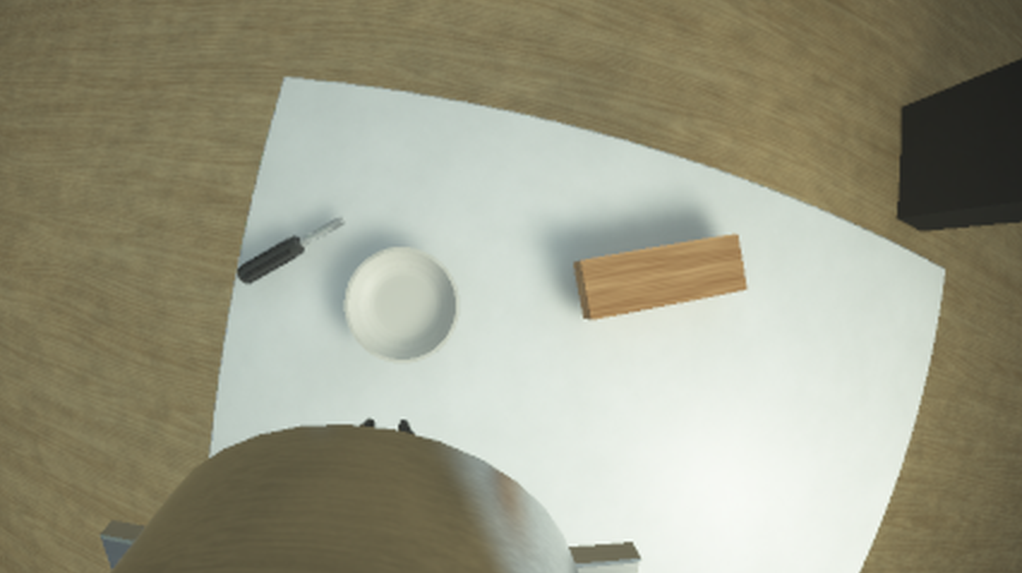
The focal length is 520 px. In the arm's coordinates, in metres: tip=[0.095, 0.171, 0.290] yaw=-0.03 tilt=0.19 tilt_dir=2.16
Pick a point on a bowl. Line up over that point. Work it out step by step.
Bowl: pixel (401, 305)
Where the gripper would land: (444, 342)
Error right in the picture ≈ -0.038 m
Error up in the picture ≈ 0.027 m
Picture right, in the arm's axes = (cos(yaw), sin(yaw)) = (cos(-0.03), sin(-0.03)) = (1.000, -0.030)
Picture up, in the arm's axes = (-sin(yaw), cos(yaw)) = (0.030, 1.000)
Move = error right × picture right + error up × picture up = -0.038 × (1.000, -0.030) + 0.027 × (0.030, 1.000) = (-0.037, 0.028) m
Target = tip + move = (0.095, 0.171) + (-0.037, 0.028) = (0.058, 0.199) m
Length of the move = √((-0.037)² + 0.028²) = 0.046 m
Already lined up (within 0.02 m)? 0.046 ≥ 0.02, so no
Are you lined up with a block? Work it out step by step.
Block: pixel (660, 276)
Where the gripper would land: (444, 342)
Error right in the picture ≈ 0.167 m
Error up in the picture ≈ 0.057 m
Picture right, in the arm's axes = (cos(yaw), sin(yaw)) = (cos(-0.03), sin(-0.03)) = (1.000, -0.030)
Picture up, in the arm's axes = (-sin(yaw), cos(yaw)) = (0.030, 1.000)
Move = error right × picture right + error up × picture up = 0.167 × (1.000, -0.030) + 0.057 × (0.030, 1.000) = (0.169, 0.052) m
Target = tip + move = (0.095, 0.171) + (0.169, 0.052) = (0.264, 0.223) m
Length of the move = √(0.169² + 0.052²) = 0.177 m
Lined up (within 0.02 m)? 0.177 ≥ 0.02, so no
